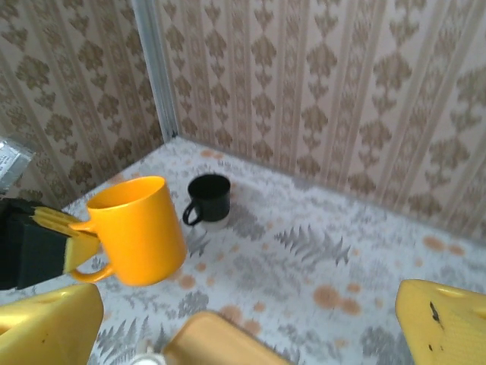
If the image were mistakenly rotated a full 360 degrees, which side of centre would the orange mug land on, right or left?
left
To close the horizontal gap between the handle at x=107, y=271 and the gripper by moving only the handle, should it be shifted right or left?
right
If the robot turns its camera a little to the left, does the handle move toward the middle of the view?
yes
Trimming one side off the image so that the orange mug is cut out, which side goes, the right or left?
left
